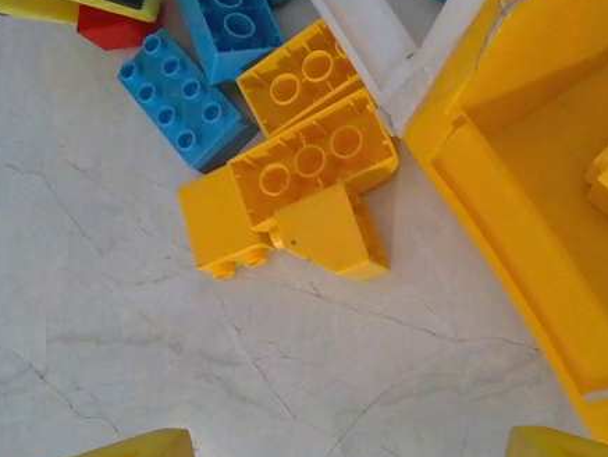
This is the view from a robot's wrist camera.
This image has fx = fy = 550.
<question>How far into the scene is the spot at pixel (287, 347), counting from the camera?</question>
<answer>0.227m</answer>
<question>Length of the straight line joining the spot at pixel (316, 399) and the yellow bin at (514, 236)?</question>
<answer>0.104m</answer>
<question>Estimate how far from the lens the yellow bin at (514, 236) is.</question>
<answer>0.165m</answer>
